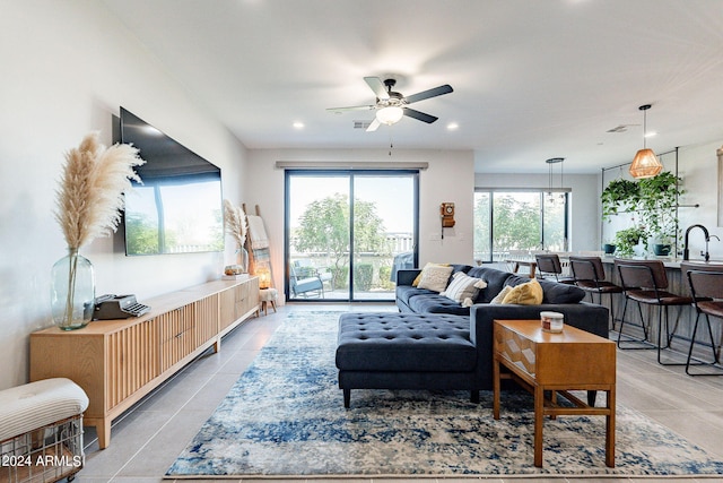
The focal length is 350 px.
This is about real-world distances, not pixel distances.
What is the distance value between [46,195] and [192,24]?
5.13 ft

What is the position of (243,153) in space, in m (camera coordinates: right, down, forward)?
(-1.96, -1.46, 5.88)

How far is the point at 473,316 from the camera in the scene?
2.38 meters

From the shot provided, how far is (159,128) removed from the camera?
126 inches

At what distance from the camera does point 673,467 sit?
1757 millimetres

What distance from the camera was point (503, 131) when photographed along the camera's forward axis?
512cm

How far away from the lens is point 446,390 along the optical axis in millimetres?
2619

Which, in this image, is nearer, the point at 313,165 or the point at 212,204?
the point at 212,204

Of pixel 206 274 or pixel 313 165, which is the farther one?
pixel 313 165

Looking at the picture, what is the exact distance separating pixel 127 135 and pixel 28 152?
74cm

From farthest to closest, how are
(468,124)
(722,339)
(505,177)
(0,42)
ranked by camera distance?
(505,177)
(468,124)
(722,339)
(0,42)

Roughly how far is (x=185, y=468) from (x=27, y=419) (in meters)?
0.70

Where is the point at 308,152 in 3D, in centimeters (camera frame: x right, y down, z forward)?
(-91, -155, 614)

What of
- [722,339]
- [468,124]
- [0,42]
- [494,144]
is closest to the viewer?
[0,42]

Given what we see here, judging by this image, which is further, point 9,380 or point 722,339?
point 722,339

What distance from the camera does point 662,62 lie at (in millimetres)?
3086

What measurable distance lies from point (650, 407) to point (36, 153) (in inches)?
161

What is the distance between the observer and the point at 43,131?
196cm

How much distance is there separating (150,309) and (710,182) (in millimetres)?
7837

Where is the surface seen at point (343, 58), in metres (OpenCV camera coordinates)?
(-0.15, -1.58, 3.06)

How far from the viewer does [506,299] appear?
2.58 m

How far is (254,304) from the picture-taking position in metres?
4.93

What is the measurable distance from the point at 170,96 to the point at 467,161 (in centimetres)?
465
